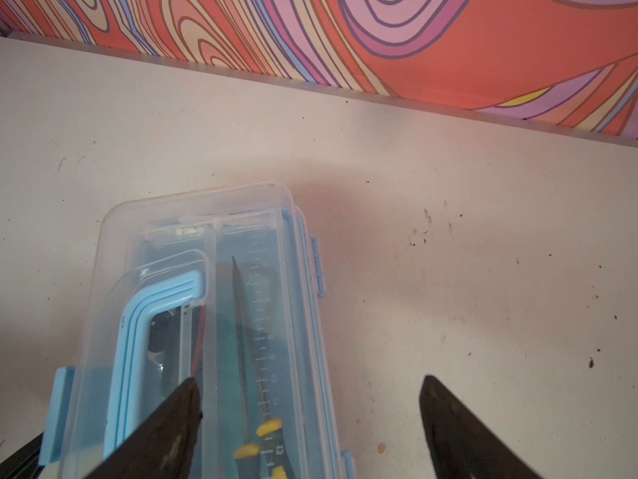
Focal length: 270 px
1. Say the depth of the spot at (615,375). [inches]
10.2 in
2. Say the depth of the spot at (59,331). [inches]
10.8 in
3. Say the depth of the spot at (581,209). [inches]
12.7 in
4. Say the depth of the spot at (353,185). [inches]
13.4 in
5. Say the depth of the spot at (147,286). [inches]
6.6 in
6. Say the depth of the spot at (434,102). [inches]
16.1 in
